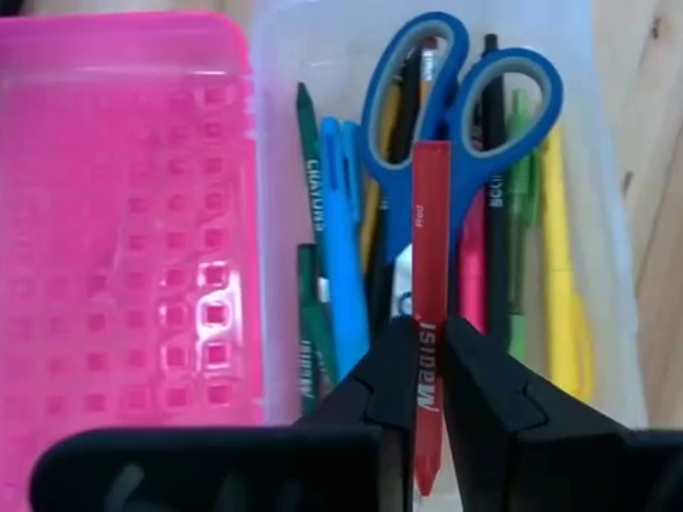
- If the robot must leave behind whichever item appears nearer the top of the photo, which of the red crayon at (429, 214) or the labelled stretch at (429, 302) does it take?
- The labelled stretch.
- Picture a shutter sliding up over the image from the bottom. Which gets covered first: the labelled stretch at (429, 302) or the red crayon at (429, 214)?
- The labelled stretch.
